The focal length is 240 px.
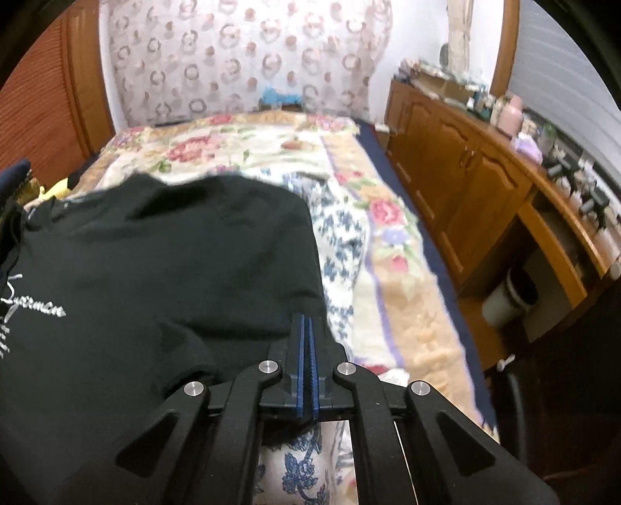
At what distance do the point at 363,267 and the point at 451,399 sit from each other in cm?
33.1

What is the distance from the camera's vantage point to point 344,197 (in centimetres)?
66.1

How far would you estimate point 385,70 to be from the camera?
4.606 ft

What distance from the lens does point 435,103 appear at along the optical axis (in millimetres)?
1011

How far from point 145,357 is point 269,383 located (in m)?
0.090

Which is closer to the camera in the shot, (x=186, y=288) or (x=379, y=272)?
(x=186, y=288)

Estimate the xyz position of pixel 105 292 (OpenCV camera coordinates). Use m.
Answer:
(-0.147, 0.026, 0.130)

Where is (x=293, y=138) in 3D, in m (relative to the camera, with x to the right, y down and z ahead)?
(-0.045, -0.511, 0.944)

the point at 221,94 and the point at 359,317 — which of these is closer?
the point at 359,317

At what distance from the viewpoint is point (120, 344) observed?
107mm

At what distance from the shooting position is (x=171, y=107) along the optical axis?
4.898ft

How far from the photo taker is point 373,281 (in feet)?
1.579

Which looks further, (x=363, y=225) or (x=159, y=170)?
(x=159, y=170)

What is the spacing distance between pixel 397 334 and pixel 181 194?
409mm

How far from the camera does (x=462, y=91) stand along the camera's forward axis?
0.895 metres

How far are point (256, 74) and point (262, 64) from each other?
0.095 metres

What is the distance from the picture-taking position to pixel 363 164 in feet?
2.684
